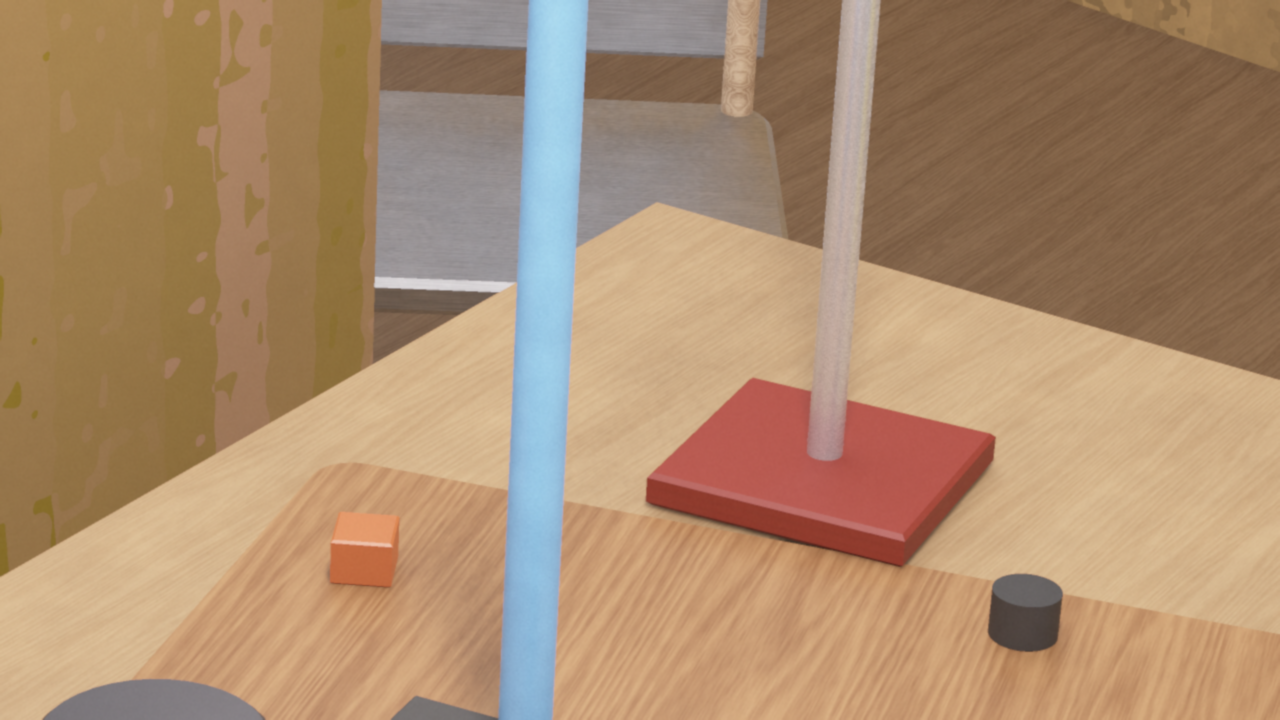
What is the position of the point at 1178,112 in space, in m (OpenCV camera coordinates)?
(0.666, -0.306, 4.693)

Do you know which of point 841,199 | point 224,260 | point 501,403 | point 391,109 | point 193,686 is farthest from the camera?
point 391,109

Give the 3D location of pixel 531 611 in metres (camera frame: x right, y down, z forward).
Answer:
(-0.037, 0.087, 1.309)

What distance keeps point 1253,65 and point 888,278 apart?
10.338 feet

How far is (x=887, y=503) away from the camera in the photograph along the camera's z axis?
1.550m

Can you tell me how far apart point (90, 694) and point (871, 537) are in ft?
1.475

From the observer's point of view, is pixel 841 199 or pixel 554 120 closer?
pixel 554 120

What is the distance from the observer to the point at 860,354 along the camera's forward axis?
5.646ft

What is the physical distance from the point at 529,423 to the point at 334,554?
23.0 centimetres

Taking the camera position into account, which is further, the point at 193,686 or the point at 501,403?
the point at 501,403

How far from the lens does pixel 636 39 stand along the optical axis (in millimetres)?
3303

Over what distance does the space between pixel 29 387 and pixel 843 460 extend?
0.414 metres

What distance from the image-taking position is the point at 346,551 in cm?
148.7

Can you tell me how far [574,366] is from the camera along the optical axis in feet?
5.554

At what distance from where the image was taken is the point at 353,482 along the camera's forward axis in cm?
157.5

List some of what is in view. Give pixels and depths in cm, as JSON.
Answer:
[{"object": "cap", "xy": [1025, 612], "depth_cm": 146.6}]

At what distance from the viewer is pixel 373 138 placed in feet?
6.447

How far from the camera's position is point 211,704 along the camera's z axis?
3.822ft
